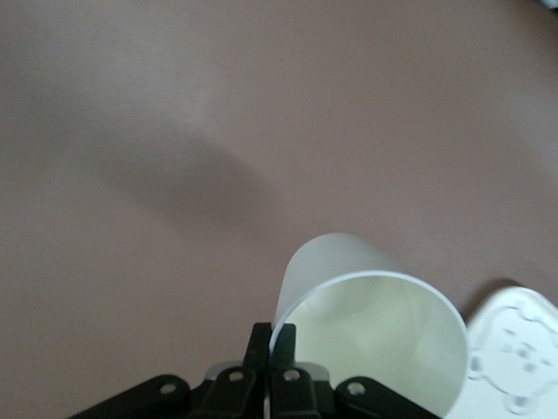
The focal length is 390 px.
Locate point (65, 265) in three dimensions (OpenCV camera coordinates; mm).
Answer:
(-188, 49, 351)

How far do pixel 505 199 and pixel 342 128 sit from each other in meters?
0.17

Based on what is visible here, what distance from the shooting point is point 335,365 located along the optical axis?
0.21 meters

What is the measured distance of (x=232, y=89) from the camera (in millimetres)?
341

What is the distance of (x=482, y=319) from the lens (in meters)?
0.36

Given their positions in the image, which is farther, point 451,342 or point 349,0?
point 349,0

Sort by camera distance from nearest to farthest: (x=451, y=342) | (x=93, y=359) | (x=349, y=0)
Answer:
(x=451, y=342), (x=349, y=0), (x=93, y=359)

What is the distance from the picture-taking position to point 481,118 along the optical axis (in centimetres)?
34.6

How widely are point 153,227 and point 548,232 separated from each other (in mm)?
365

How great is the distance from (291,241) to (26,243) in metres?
0.23

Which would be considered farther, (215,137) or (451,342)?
(215,137)

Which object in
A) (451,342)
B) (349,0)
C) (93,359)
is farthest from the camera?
(93,359)

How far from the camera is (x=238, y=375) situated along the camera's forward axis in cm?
11.8

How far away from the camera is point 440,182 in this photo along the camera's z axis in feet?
1.15

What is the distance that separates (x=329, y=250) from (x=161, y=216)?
20.4 cm

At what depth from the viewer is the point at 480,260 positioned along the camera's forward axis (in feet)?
1.17

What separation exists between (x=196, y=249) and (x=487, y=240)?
0.27 meters

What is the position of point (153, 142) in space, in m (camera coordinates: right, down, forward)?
(-0.108, -0.058, 0.344)

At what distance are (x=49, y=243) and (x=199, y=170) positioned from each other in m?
0.15

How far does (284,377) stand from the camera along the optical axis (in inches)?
4.64

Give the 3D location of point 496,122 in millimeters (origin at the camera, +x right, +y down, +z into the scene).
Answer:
(199, -79, 346)

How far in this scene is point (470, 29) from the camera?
1.111 ft
